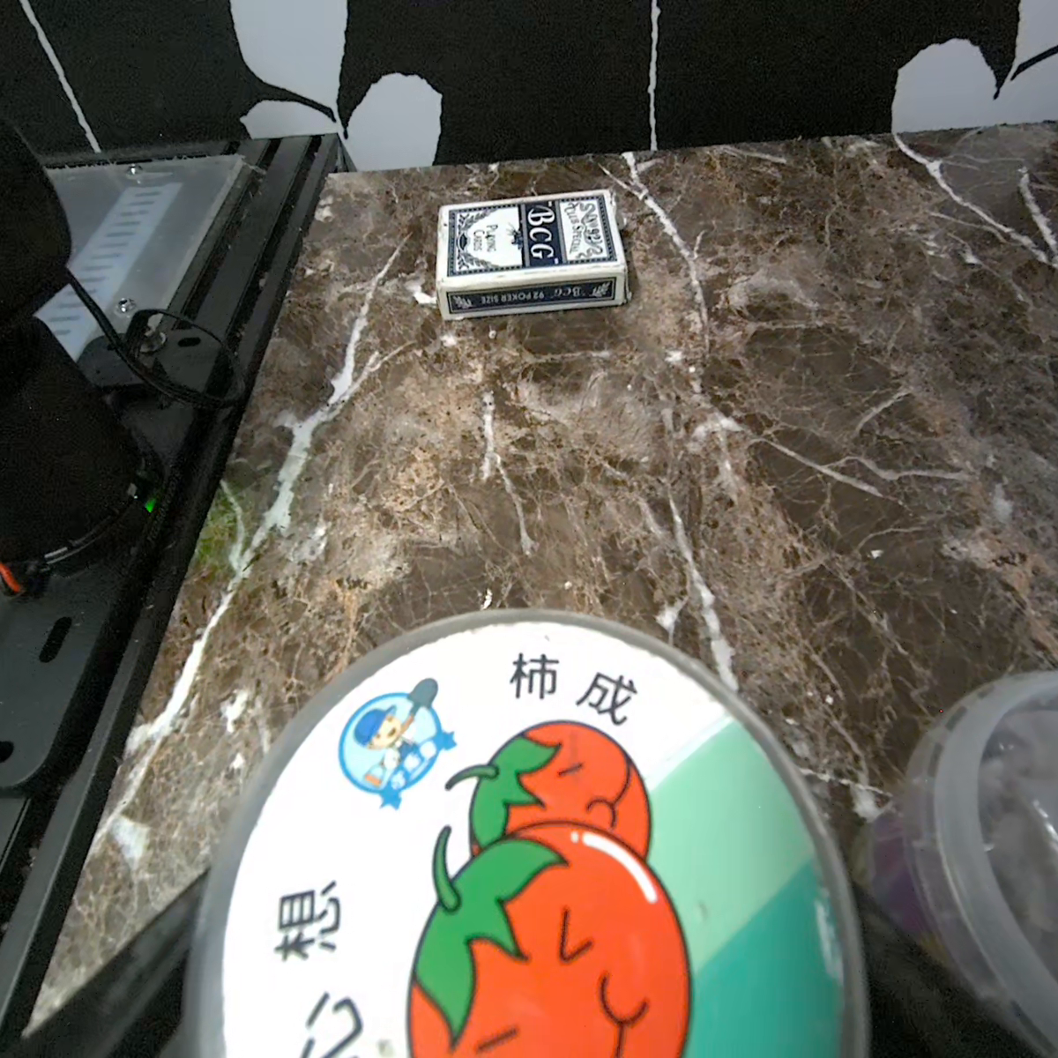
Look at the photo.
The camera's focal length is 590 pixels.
what length is the playing-card box
Answer:
approx. 90 mm
Quick one: depth of the playing-card box?
Answer:
approx. 282 mm
